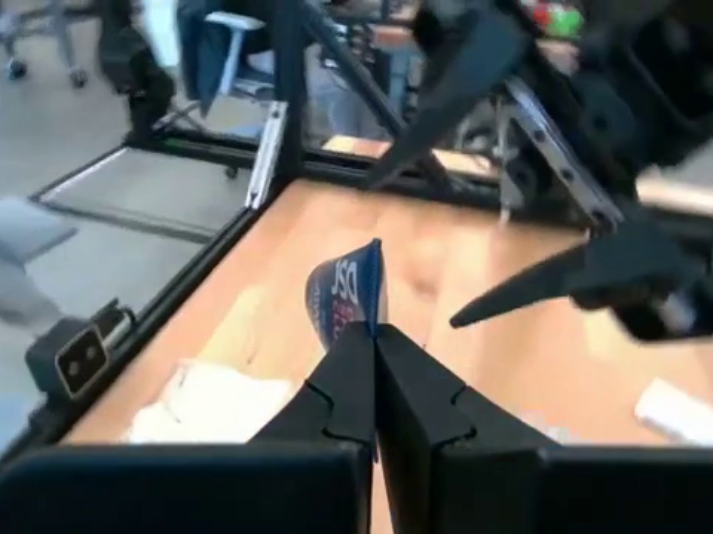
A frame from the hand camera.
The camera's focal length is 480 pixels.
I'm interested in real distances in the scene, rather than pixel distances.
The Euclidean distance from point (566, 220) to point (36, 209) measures 0.80 m.
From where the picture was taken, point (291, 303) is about 0.47 m away.
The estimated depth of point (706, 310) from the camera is 0.19 m.
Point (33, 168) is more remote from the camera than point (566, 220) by 1.83 m.
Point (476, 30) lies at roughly 0.18 m from the camera.
